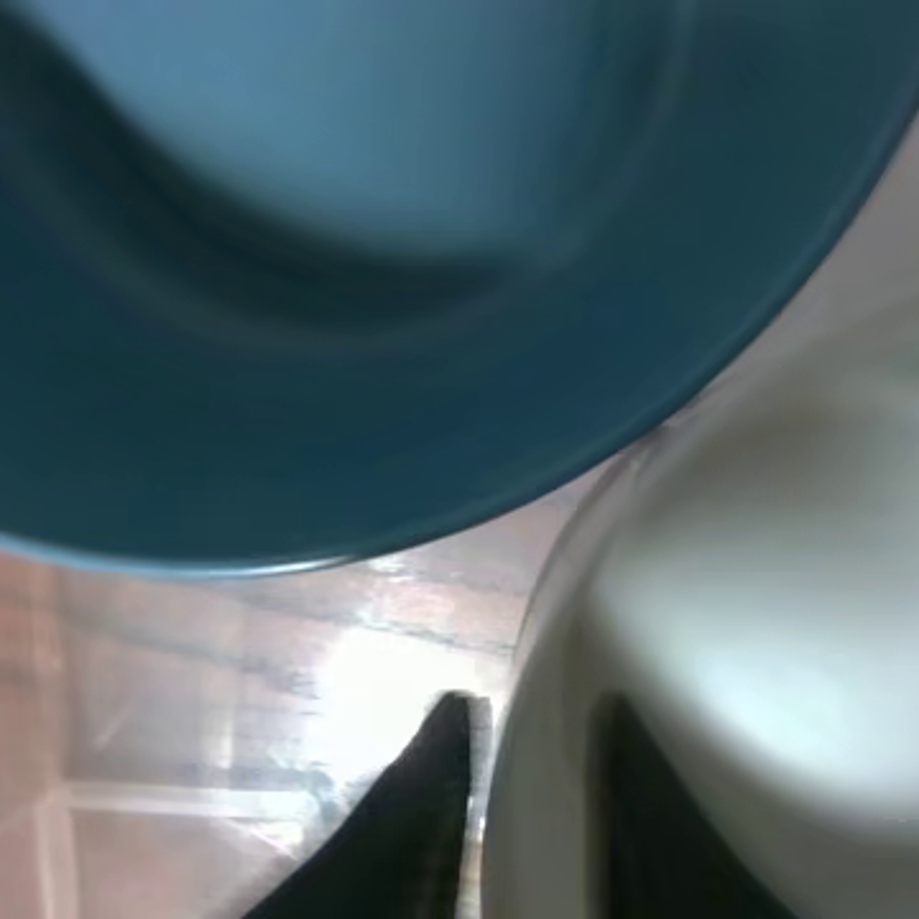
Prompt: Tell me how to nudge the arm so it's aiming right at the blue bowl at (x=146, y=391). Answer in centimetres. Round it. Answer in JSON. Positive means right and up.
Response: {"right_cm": -6, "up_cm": 3}

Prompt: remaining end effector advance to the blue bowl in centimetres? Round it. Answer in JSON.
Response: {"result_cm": 4}

